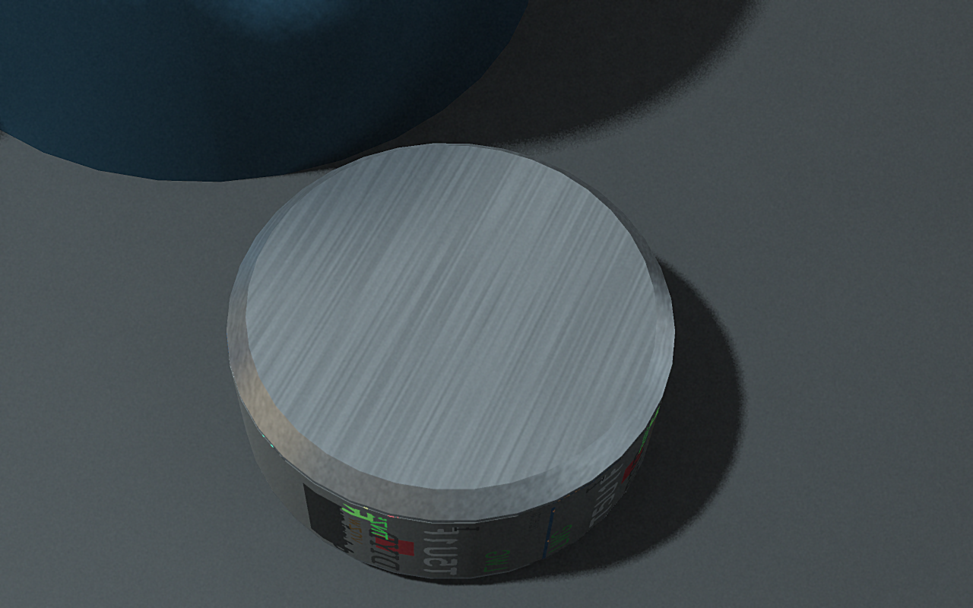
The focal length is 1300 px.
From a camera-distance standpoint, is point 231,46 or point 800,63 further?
point 800,63

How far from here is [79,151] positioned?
29.9cm

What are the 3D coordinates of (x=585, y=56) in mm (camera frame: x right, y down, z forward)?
(25, -62, 329)

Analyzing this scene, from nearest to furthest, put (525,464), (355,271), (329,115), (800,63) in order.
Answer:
(525,464) → (355,271) → (329,115) → (800,63)

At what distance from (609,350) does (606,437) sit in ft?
0.058

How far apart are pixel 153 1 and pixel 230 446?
0.294 ft

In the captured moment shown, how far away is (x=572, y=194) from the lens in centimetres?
26.0

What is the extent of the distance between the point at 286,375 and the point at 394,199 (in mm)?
44

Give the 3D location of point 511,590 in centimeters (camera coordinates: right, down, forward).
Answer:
(0.5, 5.5, 25.1)

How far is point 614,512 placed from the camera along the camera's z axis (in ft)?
0.854

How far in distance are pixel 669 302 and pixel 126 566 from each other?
0.116m

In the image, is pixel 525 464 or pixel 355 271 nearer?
pixel 525 464

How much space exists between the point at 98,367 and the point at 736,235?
0.474ft

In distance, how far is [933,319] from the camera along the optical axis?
0.948 ft

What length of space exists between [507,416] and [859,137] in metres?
0.137

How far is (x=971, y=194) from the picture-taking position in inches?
12.16

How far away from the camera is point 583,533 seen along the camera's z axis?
0.251 m

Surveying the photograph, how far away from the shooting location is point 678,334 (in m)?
0.284

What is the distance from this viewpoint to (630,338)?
0.242 m

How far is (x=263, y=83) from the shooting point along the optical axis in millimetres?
277

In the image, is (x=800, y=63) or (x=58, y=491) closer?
(x=58, y=491)

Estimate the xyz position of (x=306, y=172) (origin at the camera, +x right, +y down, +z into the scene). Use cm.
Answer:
(-4.2, -3.1, 30.5)

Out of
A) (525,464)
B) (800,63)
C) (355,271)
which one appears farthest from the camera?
(800,63)
